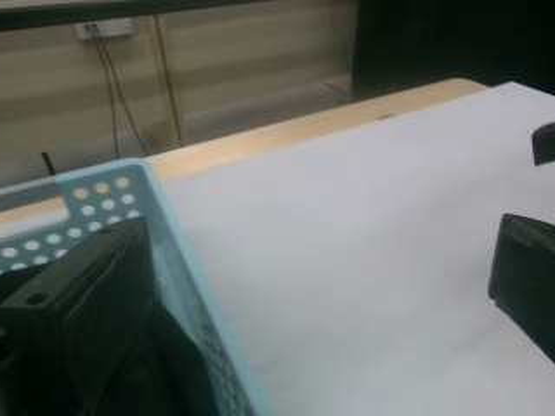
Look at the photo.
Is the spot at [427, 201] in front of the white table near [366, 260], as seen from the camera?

no

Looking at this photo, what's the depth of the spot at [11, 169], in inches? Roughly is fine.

about 66 in

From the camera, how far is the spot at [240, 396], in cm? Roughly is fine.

about 16 cm

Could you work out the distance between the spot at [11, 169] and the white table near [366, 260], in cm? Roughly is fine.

about 185 cm

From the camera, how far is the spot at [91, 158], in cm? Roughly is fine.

about 170 cm

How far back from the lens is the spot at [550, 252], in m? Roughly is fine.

about 0.07 m

